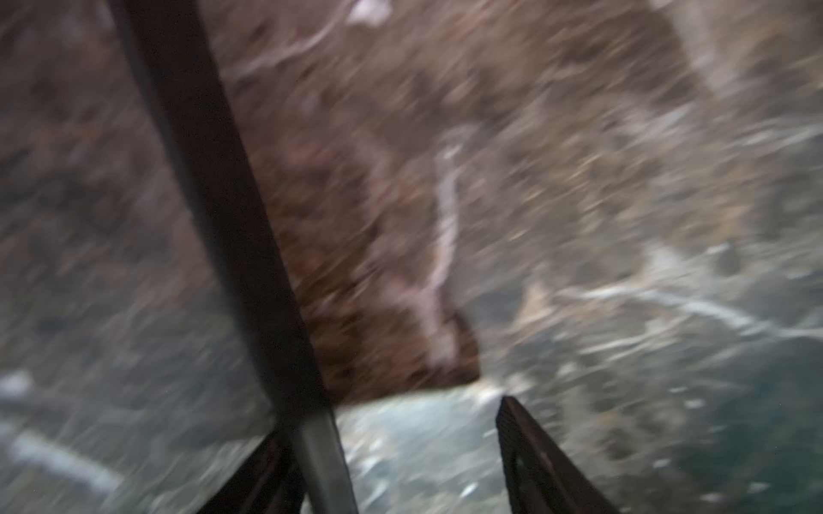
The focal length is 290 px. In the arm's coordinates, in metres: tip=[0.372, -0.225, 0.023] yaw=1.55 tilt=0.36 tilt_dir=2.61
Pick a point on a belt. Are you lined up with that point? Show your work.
Belt: at (213, 200)
Where the gripper would land: (402, 401)
Offset right in the image ≈ -0.053 m
Offset up in the image ≈ 0.065 m
Image right, in the arm's axes = (cos(yaw), sin(yaw)) = (cos(1.55), sin(1.55)) = (0.021, 1.000)
Image up, in the arm's axes = (-sin(yaw), cos(yaw)) = (-1.000, 0.021)
Move = offset right · image right + offset up · image up = -0.053 · (0.021, 1.000) + 0.065 · (-1.000, 0.021) = (-0.066, -0.052) m
Goal = tip + move = (0.372, -0.225) + (-0.066, -0.052) = (0.306, -0.277) m
Length of the move = √((-0.066)² + (-0.052)²) = 0.084 m
Lined up (within 0.02 m)? 0.084 ≥ 0.02, so no
